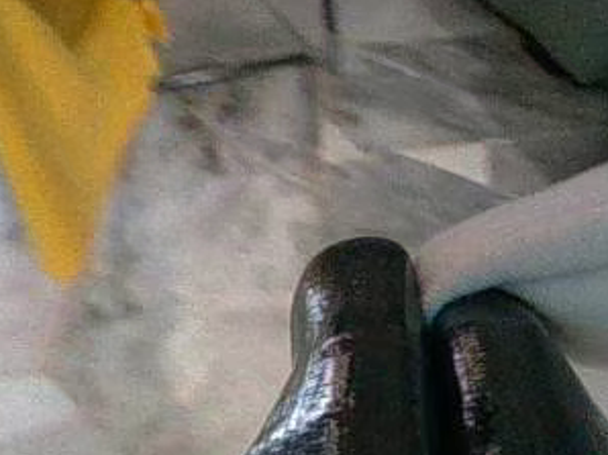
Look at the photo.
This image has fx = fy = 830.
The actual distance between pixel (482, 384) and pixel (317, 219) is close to 101.7 centimetres.
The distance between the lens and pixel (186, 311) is 97.4 centimetres.
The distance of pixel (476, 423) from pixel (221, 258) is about 97.7 centimetres.
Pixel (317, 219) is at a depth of 108.3 centimetres.
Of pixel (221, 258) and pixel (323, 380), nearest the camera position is pixel (323, 380).
